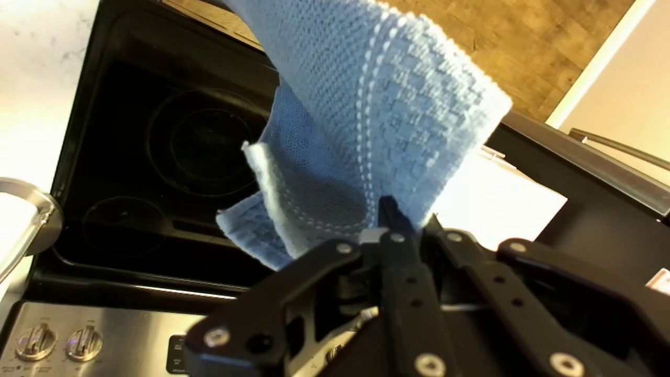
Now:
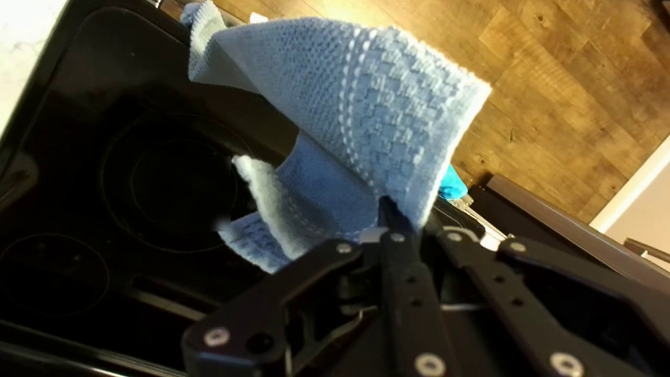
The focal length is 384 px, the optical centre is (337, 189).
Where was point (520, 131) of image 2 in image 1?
[482, 39]
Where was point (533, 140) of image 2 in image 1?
[495, 46]
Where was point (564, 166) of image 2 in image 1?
[524, 66]
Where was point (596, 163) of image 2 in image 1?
[553, 59]
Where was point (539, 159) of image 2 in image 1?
[501, 63]
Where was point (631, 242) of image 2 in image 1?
[574, 131]
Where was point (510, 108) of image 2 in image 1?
[471, 18]
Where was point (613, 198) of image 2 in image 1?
[569, 89]
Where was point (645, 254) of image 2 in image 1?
[585, 140]
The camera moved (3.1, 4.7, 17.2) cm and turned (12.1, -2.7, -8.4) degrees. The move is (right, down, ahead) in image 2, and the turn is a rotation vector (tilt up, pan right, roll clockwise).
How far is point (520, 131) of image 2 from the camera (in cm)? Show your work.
Match in image 1: (482, 39)
Lens distortion: small
Without the rotation = (482, 39) rotated by (-12.1, 2.7, 8.4) degrees = (509, 147)
Shift in y = 147 - 131 = 16 px
Pixels from centre = 147 - 189 = -42 px
Depth = (focal length * move down - pixels from centre * move ahead) / shift = (384 * 4.7 - (-42) * 17.2) / 16 = (1804.8 - (-722.4)) / 16 = 2527.2 / 16 = 157.9 cm
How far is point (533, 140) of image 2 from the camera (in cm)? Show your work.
Match in image 1: (495, 46)
Lens distortion: small
Without the rotation = (495, 46) rotated by (-12.1, 2.7, 8.4) degrees = (521, 155)
Shift in y = 155 - 140 = 15 px
Pixels from centre = 155 - 189 = -34 px
Depth = (focal length * move down - pixels from centre * move ahead) / shift = (384 * 4.7 - (-34) * 17.2) / 15 = (1804.8 - (-584.8)) / 15 = 2389.6 / 15 = 159.3 cm
